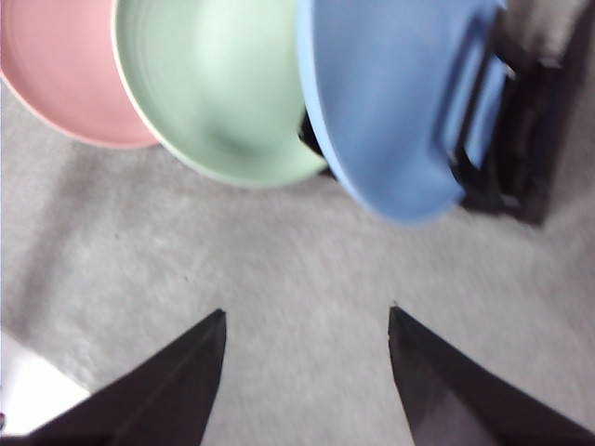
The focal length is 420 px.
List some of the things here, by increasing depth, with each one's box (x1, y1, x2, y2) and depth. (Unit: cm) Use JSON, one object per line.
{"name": "green plate", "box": [112, 0, 326, 187], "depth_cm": 32.8}
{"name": "pink plate", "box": [0, 0, 156, 149], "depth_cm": 40.8}

